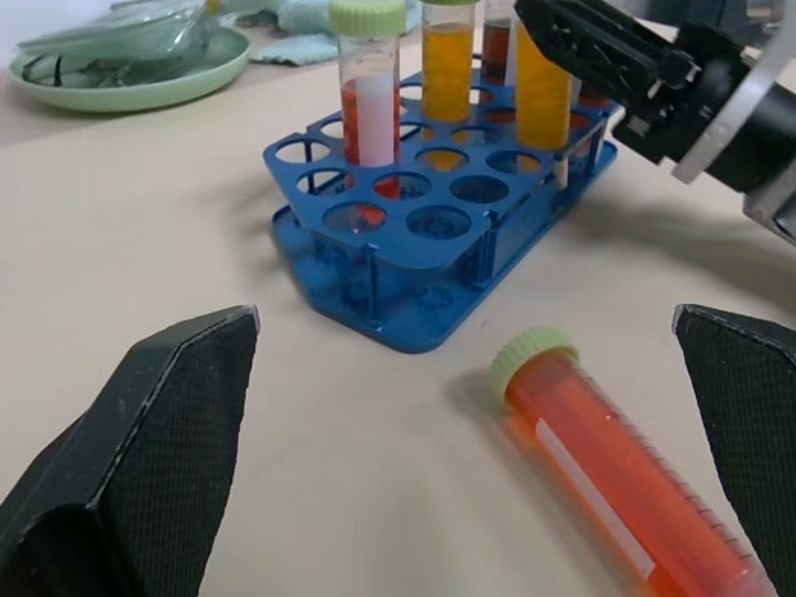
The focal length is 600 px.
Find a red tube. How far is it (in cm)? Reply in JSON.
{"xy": [619, 479], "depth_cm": 17.9}
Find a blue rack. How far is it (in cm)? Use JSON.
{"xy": [427, 234], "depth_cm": 26.0}
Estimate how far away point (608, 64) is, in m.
0.268
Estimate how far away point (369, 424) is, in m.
0.220
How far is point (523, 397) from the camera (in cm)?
20.7
